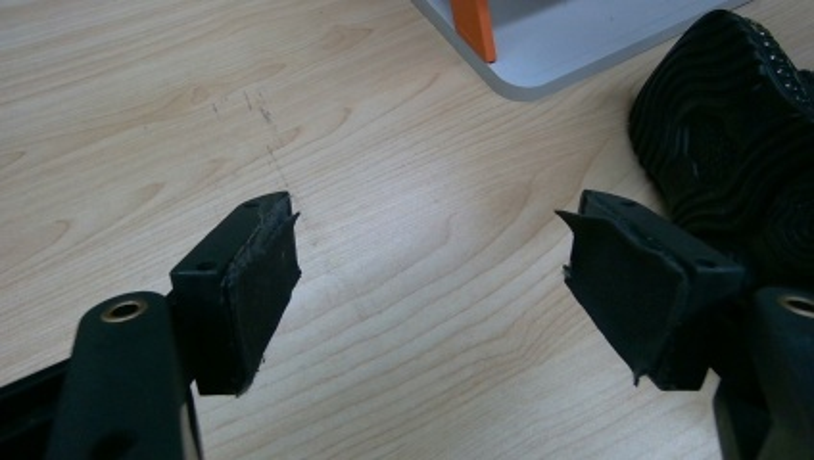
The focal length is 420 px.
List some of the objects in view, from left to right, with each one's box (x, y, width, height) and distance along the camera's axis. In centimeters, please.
1. black textured object: [171, 194, 128, 201], 8.3 cm
2. gray tray: [413, 0, 336, 100], 27.4 cm
3. black textured object: [559, 190, 186, 199], 9.0 cm
4. black textured object: [630, 12, 184, 276], 18.4 cm

